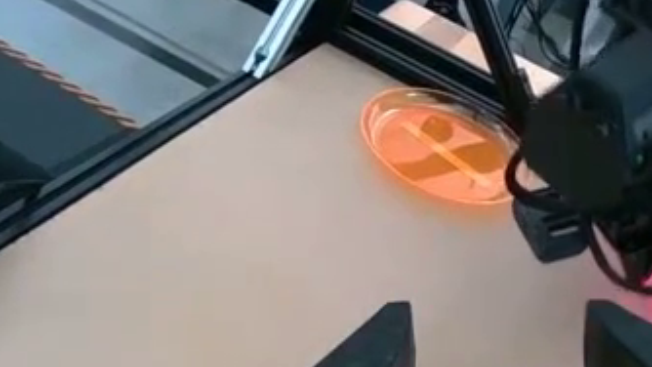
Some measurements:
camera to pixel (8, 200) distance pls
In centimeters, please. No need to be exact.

It's roughly 40 centimeters from the lens.

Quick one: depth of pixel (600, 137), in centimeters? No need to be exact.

Depth: 28 centimeters.

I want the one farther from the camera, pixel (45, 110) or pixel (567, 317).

Pixel (45, 110), I'd say.

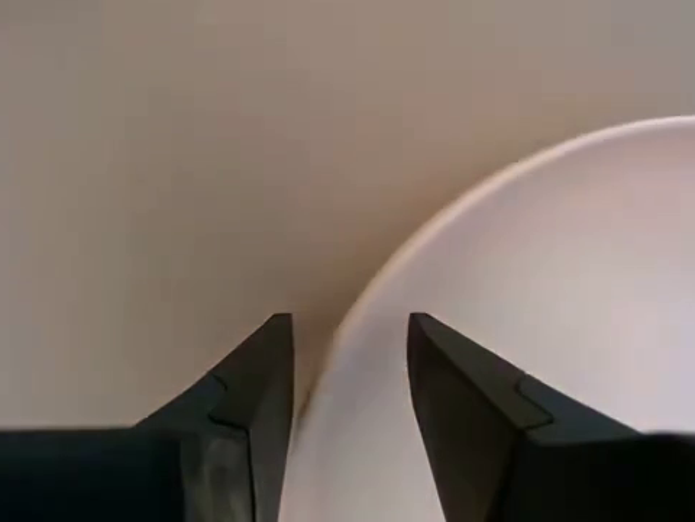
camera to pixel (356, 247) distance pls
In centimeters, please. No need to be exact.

It's roughly 12 centimeters from the lens.

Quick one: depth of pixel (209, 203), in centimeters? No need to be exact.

Depth: 11 centimeters.

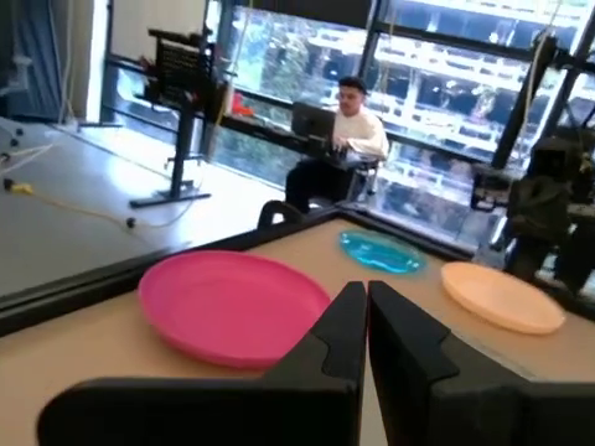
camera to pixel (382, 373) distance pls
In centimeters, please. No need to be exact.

It's roughly 8 centimeters from the lens.

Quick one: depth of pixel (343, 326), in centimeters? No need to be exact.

Depth: 8 centimeters.

